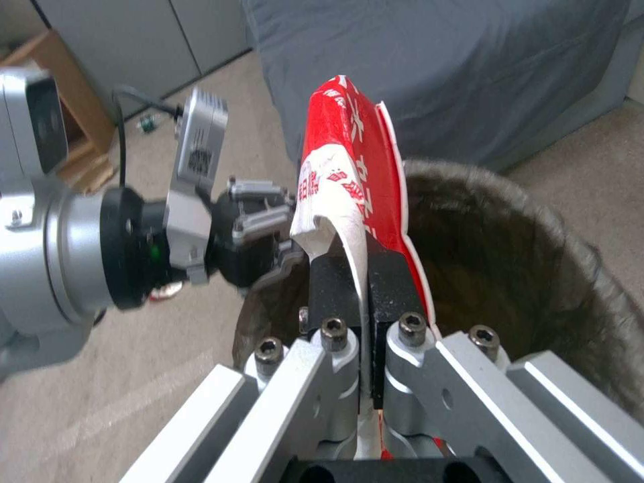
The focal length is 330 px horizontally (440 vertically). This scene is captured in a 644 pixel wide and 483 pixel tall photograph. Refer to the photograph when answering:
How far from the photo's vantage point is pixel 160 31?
1.589 meters

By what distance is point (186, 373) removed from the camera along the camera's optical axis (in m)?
0.740

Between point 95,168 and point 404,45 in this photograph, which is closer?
point 404,45

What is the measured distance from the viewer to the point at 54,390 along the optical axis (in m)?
0.853

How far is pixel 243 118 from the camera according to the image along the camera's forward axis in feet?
4.777

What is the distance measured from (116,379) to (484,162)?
92.2 centimetres

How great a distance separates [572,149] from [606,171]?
0.084m

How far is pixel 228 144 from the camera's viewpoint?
137.7 centimetres

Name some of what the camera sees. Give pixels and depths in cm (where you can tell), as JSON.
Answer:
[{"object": "wrapper", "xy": [349, 153], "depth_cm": 14.7}, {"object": "bin", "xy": [524, 268]}]

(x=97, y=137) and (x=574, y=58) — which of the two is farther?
(x=97, y=137)

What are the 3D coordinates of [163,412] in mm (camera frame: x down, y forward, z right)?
(272, 696, -344)

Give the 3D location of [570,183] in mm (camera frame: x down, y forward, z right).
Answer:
(-101, 718, 548)

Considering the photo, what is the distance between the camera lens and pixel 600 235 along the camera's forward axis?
632 millimetres

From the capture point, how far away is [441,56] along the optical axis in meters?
0.593

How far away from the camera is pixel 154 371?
0.778 metres

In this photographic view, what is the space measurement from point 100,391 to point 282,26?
0.867 metres

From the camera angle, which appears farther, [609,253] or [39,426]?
[39,426]

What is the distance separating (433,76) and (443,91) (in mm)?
32
